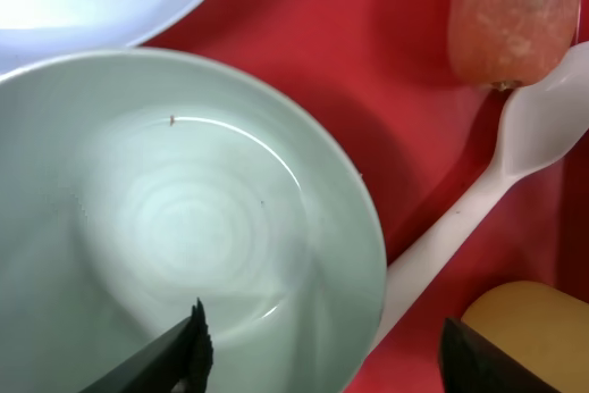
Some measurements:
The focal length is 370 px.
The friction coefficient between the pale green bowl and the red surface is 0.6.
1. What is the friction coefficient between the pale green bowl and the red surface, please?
0.6
2. Estimate the sideways and vertical offset of the empty pale blue-green bowl near [166, 227] from the gripper's line of sight.
Go 2.3 in left and 0.2 in up.
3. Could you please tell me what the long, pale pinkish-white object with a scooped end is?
A spoon.
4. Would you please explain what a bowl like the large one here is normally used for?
It is normally used for holding or serving food.
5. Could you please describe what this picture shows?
A pale green bowl sits on a red surface beside a light-coloured spoon, with a reddish-orange object, a yellowish object and part of a white item around it, and dark gripper tips at the bottom edge.
6. Project the fingertip-to-empty pale blue-green bowl near [166, 227] vector onto the approach axis: how long is it?
1.9 in in the pointing direction.
